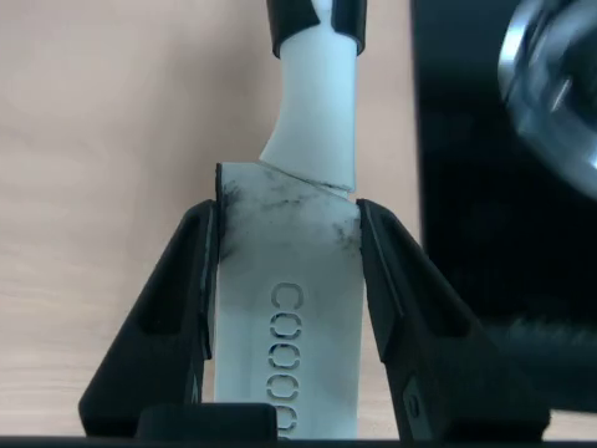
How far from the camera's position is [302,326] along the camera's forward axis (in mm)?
127

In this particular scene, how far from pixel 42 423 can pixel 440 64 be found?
394mm

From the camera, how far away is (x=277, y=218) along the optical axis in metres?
0.130

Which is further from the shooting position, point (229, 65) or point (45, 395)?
point (229, 65)

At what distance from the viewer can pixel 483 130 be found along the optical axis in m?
0.332

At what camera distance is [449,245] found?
0.294m

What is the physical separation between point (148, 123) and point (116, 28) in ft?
0.349

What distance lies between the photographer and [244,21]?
0.354m

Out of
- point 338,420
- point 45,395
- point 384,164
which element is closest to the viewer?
point 338,420

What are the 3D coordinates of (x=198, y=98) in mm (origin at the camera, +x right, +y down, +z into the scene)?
(-82, -101, 320)

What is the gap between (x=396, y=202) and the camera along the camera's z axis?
303 mm

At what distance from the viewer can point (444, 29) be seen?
368 millimetres

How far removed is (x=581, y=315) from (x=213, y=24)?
0.360 metres

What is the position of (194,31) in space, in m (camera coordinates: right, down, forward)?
(-0.092, -0.169, 0.345)

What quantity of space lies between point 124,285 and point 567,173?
333 millimetres

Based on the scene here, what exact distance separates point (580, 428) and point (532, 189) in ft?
0.524

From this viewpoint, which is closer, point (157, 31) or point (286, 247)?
point (286, 247)

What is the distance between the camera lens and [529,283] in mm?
291

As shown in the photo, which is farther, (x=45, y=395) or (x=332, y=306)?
(x=45, y=395)

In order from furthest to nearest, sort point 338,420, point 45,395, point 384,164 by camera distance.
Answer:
point 384,164 > point 45,395 > point 338,420

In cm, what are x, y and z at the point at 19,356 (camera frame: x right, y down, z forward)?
(-17.7, 8.4, 23.9)

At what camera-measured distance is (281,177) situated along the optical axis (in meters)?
0.132

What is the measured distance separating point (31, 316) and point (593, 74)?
45.4 cm
